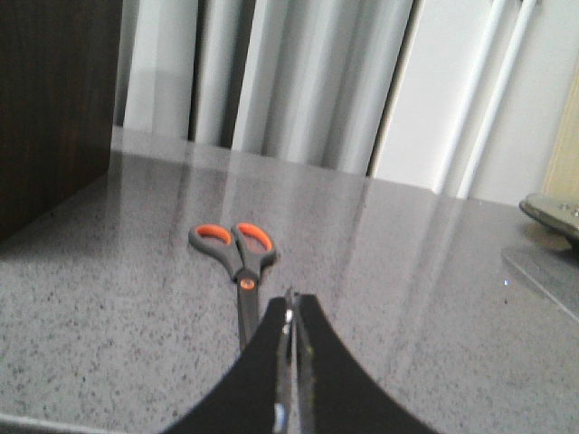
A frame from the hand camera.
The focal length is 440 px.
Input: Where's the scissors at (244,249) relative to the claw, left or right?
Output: left
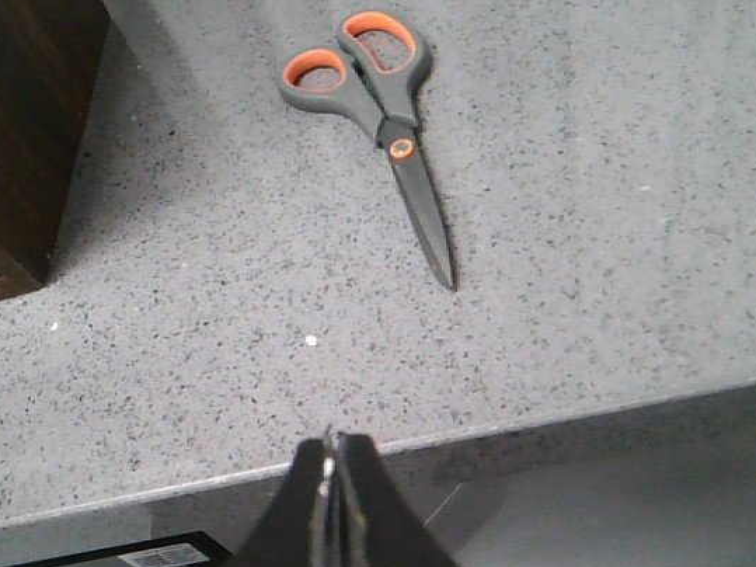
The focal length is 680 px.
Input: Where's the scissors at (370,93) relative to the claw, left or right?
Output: right
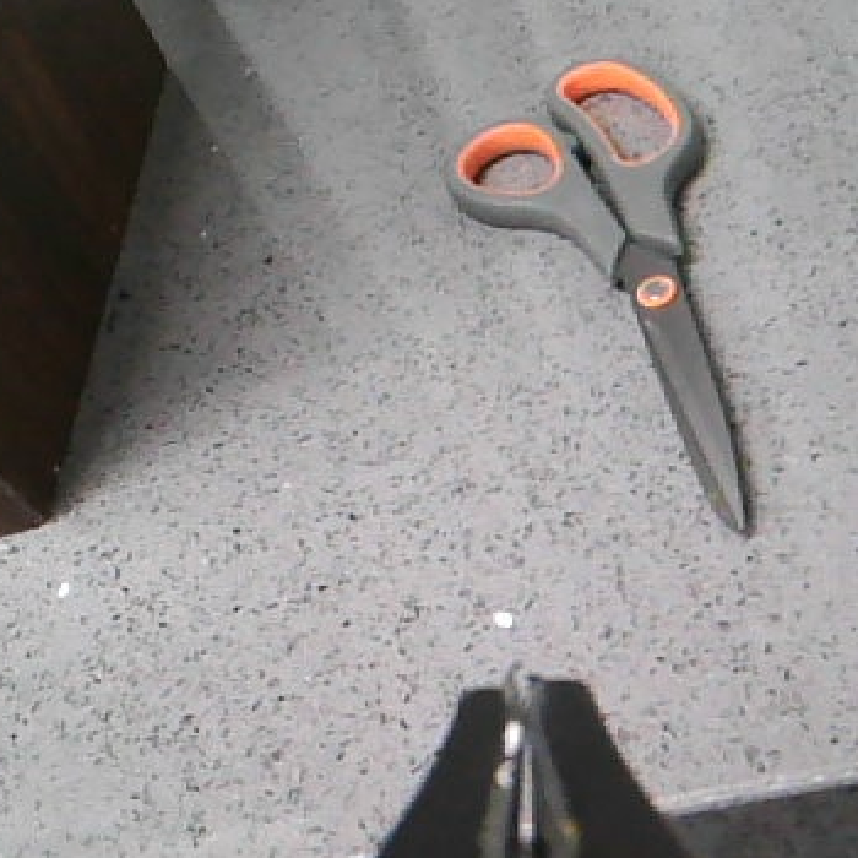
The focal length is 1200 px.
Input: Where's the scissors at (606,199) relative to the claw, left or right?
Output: right
